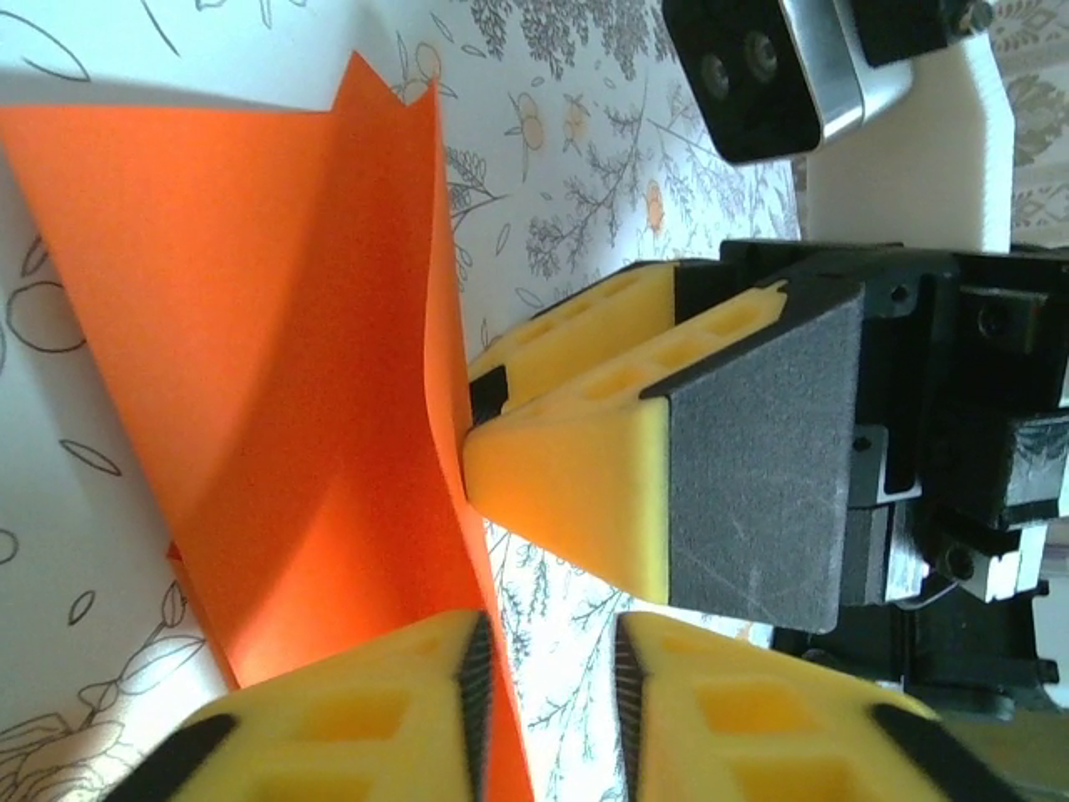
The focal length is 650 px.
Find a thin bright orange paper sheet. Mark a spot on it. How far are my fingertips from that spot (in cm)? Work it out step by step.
Where the fingertips would meet: pixel (552, 640), depth ≈ 9.4 cm
Thin bright orange paper sheet: pixel (254, 259), depth ≈ 10.4 cm
Ahead = object depth − fingertip depth = 10.4 − 9.4 = 1.0 cm
Right of the fingertips ≈ -4.8 cm
Down from the fingertips ≈ -5.7 cm
Total distance = √(ahead² + right² + down²) = √(1.0² + (-4.8)² + (-5.7)²) = 7.5 cm
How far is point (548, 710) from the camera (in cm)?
18.3
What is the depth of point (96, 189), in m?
0.084
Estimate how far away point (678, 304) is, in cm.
15.7
